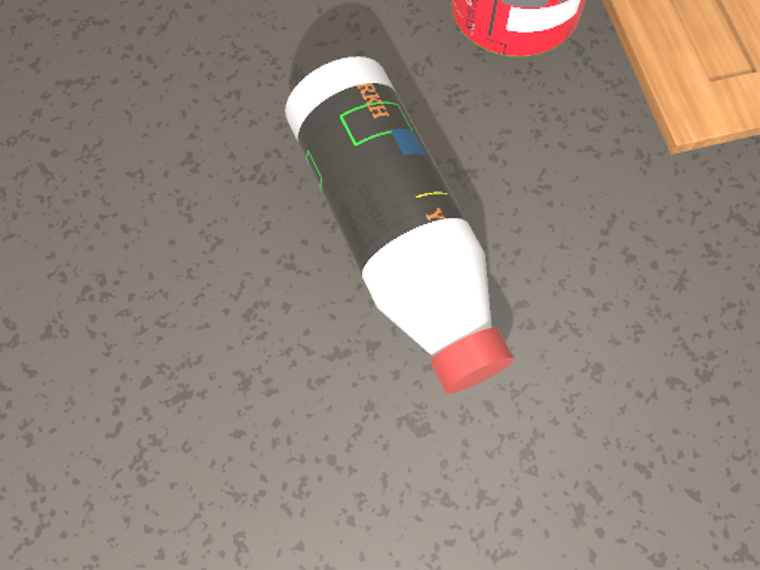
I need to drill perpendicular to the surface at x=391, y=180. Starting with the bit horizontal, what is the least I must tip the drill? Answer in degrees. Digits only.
88

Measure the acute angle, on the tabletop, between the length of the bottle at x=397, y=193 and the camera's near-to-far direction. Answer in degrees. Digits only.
23

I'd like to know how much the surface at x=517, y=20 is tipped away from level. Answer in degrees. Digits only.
90

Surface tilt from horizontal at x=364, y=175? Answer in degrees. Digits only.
23

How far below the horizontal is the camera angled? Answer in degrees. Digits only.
69

